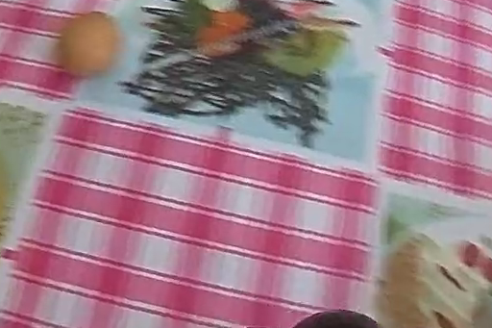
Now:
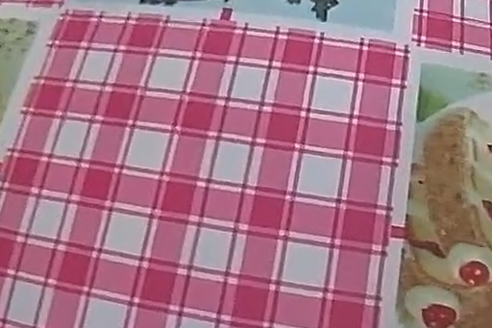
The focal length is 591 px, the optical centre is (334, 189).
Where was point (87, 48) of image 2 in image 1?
[94, 149]
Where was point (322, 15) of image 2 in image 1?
[304, 142]
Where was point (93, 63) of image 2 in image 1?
[100, 164]
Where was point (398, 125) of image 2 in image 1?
[367, 246]
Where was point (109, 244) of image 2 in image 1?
out of view
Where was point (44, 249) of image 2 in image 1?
out of view
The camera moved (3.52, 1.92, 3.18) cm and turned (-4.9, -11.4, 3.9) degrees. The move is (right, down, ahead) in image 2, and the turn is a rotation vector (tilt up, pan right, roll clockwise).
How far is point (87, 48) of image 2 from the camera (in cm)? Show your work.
Match in image 1: (94, 149)
Lens distortion: too large to triangulate
Depth by eye ≈ 17.9 cm
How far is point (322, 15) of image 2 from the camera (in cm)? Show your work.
Match in image 1: (304, 142)
Lens distortion: small
Corrected for the turn = (304, 142) rotated by (4.9, 11.4, -3.9) degrees = (418, 88)
Disparity in x = 418 − 322 = 96 px
Pixels from centre = 418 − 334 = 84 px
Depth = (focal length × move right − pixels from centre × move ahead) / disparity = (591 × 3.52 − 84 × 3.18) / 96 = (2080.32 − 267.12) / 96 = 1813.2 / 96 = 18.9 cm
